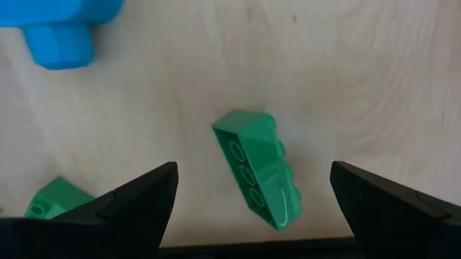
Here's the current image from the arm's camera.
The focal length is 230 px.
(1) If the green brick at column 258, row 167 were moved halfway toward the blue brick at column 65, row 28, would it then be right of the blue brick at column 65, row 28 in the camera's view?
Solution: yes
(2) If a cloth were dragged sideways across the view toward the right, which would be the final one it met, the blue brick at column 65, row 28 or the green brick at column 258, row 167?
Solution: the green brick
